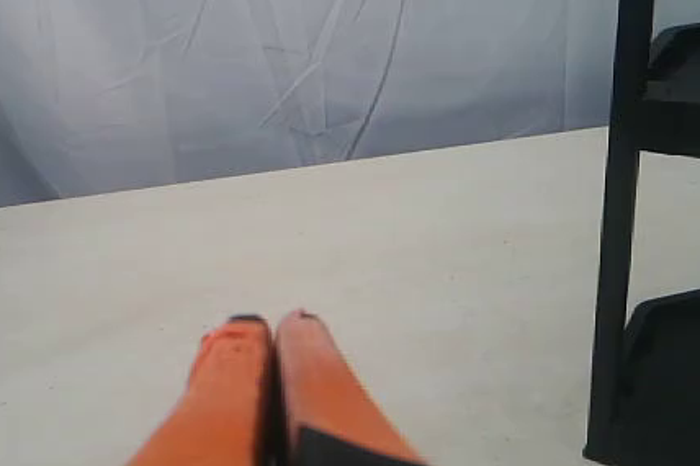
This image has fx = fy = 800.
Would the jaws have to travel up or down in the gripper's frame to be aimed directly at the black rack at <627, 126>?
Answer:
down
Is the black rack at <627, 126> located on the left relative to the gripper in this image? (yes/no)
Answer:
No
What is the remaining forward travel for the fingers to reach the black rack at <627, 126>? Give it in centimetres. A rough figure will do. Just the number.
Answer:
20
